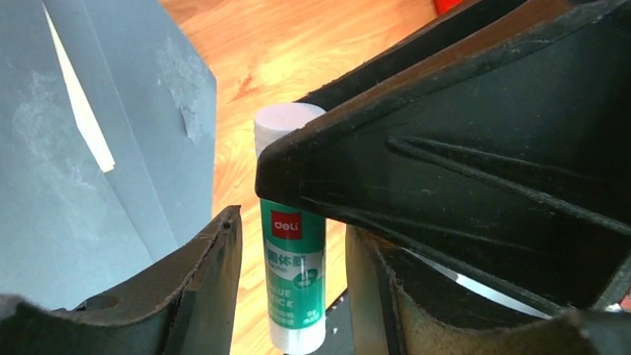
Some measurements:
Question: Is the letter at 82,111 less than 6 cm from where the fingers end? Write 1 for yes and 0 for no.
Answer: 0

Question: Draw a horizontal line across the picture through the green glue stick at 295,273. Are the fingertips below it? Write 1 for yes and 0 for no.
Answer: 0

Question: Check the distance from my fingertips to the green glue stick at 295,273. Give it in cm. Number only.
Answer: 2.4

